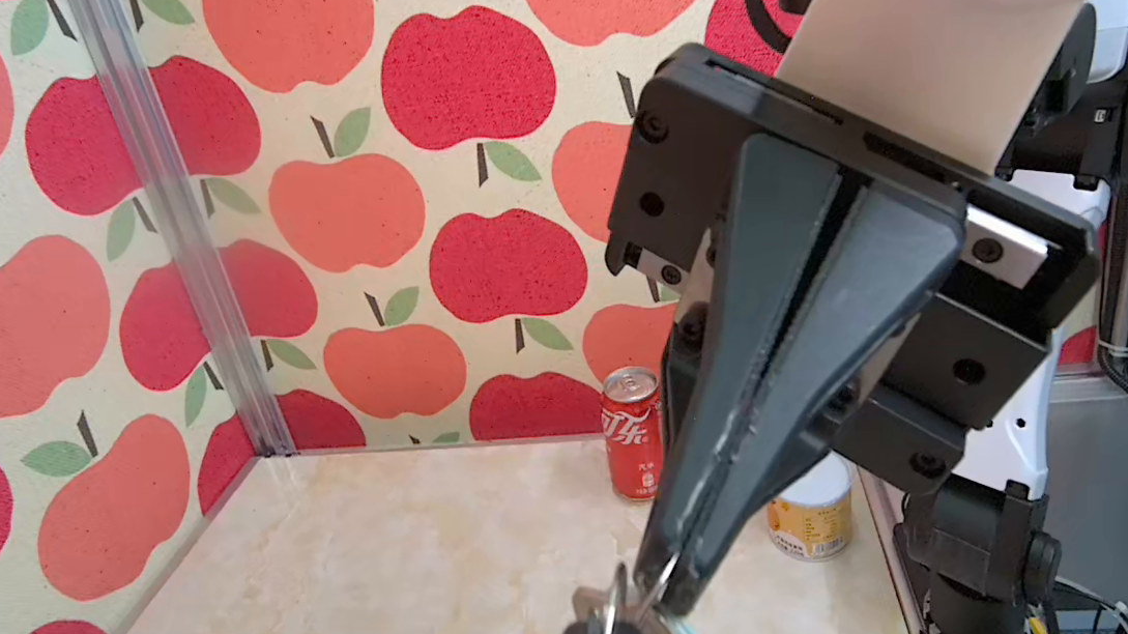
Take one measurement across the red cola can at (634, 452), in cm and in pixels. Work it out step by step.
Real span ~ 12.6 cm
Endpoints: (627, 368), (638, 499)
Apparent span = sqrt((638 - 627)**2 + (499 - 368)**2) = 131 px
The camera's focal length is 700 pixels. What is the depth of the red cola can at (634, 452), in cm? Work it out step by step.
Depth = focal length * real span / apparent span = 700 * 12.6 / 131 = 67.3 cm
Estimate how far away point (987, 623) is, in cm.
46.1
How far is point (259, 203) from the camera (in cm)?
81.6
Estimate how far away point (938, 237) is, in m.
0.127
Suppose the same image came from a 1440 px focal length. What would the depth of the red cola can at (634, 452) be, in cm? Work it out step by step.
Depth = focal length * real span / apparent span = 1440 * 12.6 / 131 = 138.5 cm
